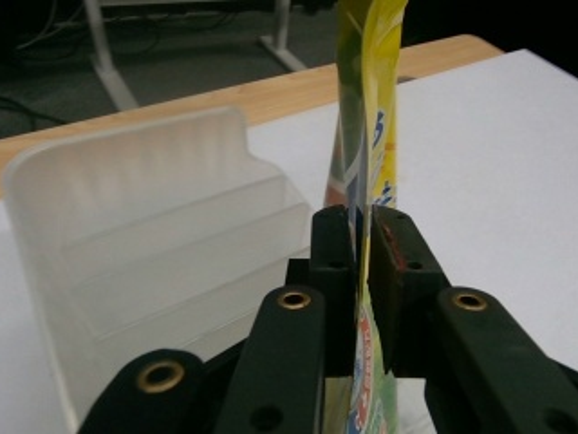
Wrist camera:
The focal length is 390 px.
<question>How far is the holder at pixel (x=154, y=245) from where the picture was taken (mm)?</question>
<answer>239 mm</answer>
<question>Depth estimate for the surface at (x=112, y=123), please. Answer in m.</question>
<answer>0.388 m</answer>
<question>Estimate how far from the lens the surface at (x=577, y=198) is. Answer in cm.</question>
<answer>36.6 cm</answer>
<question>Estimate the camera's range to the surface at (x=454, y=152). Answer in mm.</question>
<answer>389 mm</answer>
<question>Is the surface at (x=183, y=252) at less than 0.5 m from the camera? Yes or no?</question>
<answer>yes</answer>
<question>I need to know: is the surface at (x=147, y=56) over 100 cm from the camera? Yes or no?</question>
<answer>yes</answer>
